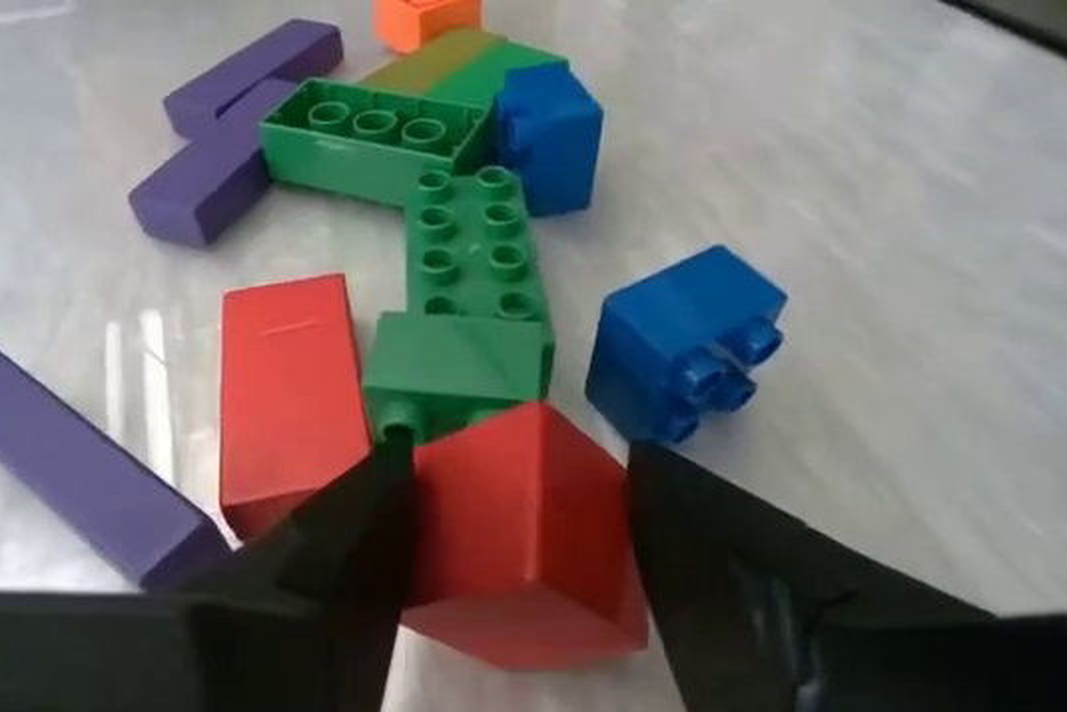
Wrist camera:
Prompt: Would the blue brick at (x=549, y=112) go between two walls 70 millimetres apart?
Response: yes

Prompt: whats closer to the camera the long green block at (x=354, y=138) or the red block at (x=527, y=579)
Response: the red block

Prompt: Okay, and how long is the blue brick at (x=549, y=112)? Don't use digits.
Response: forty-nine millimetres

Prompt: Let me know the depth of the blue brick at (x=549, y=112). Don't use digits.
Response: one hundred ninety-eight millimetres

Prompt: How far does the camera sit from the purple bar at (x=158, y=539)? Don't use digits.
Response: one hundred twenty-five millimetres

